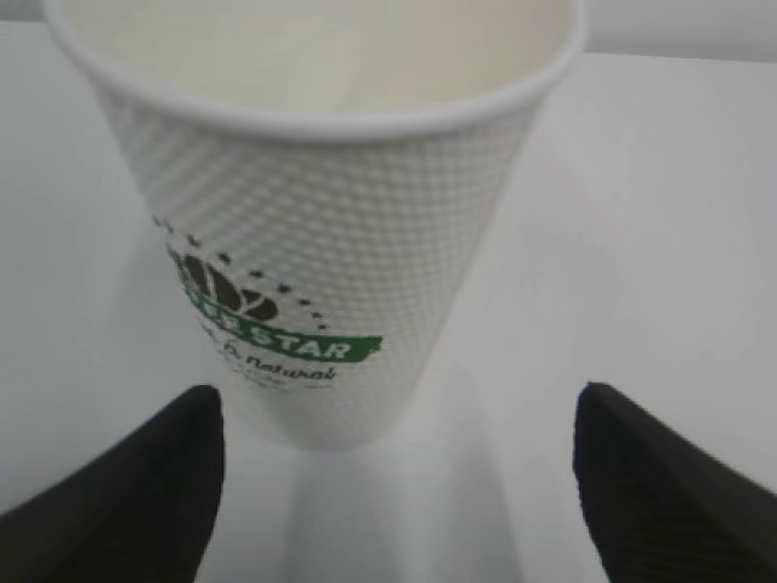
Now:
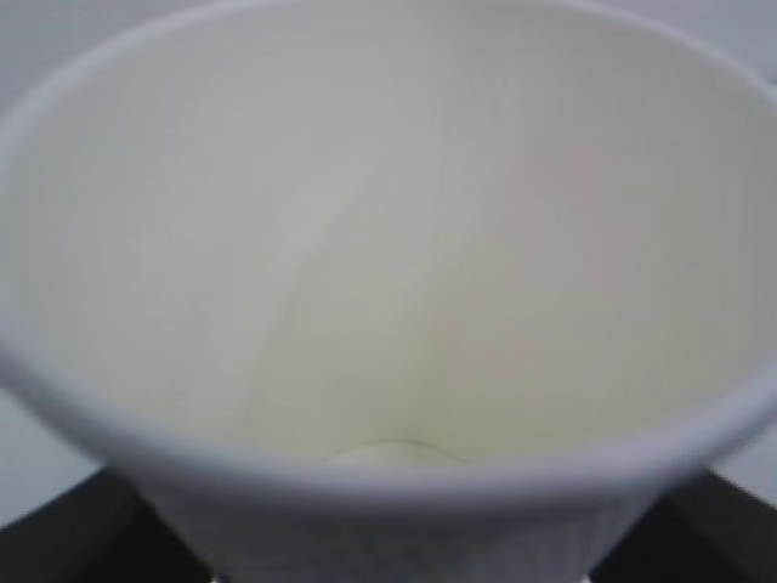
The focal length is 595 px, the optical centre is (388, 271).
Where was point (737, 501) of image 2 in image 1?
on the gripper
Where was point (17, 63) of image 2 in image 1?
out of view
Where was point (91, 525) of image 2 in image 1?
on the gripper
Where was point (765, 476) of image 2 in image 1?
out of view
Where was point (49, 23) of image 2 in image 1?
out of view
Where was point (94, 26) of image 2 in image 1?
out of view
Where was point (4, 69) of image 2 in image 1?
out of view
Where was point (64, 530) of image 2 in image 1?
on the gripper
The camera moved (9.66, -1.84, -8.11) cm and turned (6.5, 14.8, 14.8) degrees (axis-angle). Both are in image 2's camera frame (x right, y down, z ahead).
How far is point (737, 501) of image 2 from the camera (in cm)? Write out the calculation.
Same point in image 1: it moves with the camera, so can't triangulate
Estimated depth: about 7.3 cm
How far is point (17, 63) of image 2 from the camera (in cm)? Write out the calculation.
Same point in image 1: out of view, so can't triangulate
Estimated depth: about 36.8 cm
